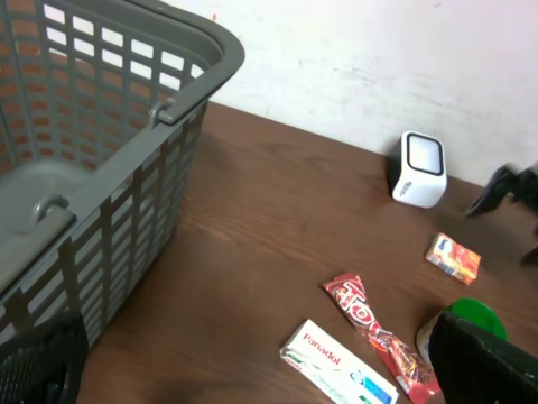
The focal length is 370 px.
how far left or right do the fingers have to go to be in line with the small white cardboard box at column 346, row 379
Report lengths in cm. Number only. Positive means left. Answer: -9.9
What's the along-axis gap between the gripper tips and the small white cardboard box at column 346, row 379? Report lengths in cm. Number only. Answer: 20.0
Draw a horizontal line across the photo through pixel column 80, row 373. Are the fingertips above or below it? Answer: above
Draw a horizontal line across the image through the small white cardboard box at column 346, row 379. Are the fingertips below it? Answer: no
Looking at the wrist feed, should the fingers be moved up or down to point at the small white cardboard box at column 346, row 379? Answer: down
